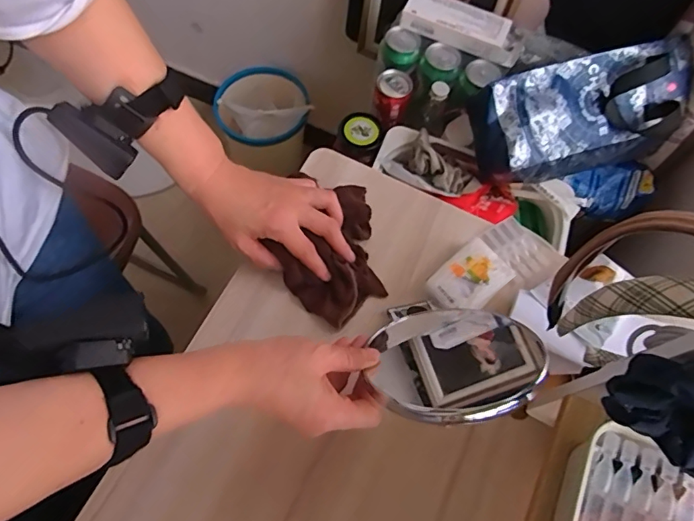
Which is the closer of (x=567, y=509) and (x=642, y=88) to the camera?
(x=567, y=509)

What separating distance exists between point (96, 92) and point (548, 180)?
614 millimetres

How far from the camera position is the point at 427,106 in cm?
78.1

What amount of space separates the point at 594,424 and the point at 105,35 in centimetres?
45.9

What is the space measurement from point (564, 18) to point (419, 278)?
20.86 inches

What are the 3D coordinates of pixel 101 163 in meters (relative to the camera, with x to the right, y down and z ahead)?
(-0.210, -0.083, 0.420)

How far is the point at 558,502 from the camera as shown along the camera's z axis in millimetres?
352

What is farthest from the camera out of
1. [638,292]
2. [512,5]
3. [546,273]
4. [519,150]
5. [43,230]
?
[512,5]

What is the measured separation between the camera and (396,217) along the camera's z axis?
1.757ft

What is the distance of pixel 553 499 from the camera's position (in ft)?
1.17

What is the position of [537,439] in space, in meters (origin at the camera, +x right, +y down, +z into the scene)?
(0.179, 0.168, 0.460)

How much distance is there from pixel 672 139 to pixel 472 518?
0.66 metres

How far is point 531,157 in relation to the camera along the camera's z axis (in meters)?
0.66

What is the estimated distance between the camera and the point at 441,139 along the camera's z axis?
2.553 feet

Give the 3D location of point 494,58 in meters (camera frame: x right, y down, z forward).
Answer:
(0.223, -0.306, 0.744)

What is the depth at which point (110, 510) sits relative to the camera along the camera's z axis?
417mm

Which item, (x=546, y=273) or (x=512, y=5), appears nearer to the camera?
(x=546, y=273)

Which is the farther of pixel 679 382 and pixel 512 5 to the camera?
pixel 512 5

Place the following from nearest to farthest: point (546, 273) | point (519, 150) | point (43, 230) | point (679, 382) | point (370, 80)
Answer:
point (679, 382) < point (43, 230) < point (546, 273) < point (519, 150) < point (370, 80)

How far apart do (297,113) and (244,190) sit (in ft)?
2.70

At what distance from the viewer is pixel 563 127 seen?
0.67 m

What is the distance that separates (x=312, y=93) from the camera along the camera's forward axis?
1.19 metres

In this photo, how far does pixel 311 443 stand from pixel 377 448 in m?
0.06
